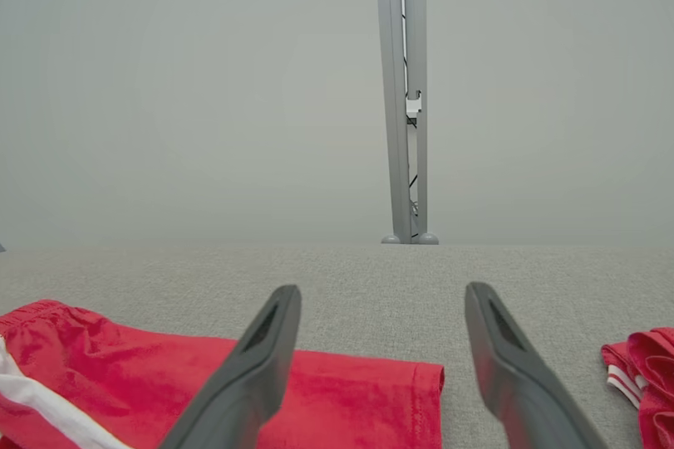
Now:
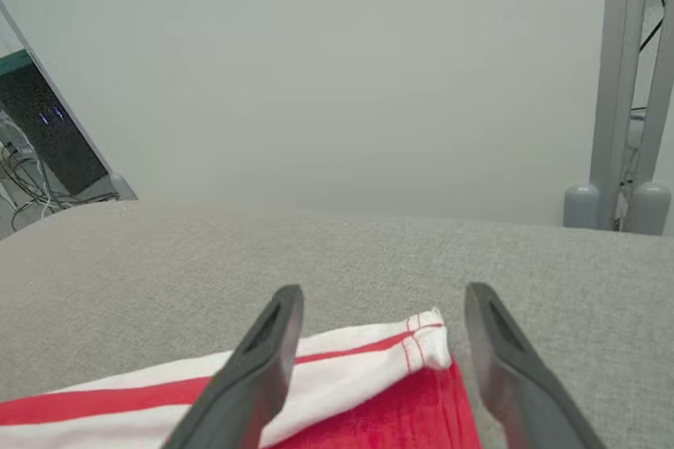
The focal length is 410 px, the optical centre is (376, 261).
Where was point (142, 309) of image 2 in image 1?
[76, 279]
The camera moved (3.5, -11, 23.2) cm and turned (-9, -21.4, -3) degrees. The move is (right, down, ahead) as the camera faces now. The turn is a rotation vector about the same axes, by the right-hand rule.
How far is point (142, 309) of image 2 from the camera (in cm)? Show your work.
Match in image 1: (76, 279)
Lens distortion: small
Without the rotation = (76, 279) rotated by (9, 21.4, 3) degrees = (268, 206)
Shift in x = 268 - 142 = 126 px
Pixels from centre = 268 - 376 = -108 px
Depth = (focal length * move right - pixels from centre * move ahead) / shift = (410 * 3.5 - (-108) * 23.2) / 126 = (1435 - (-2505.6)) / 126 = 3940.6 / 126 = 31.3 cm
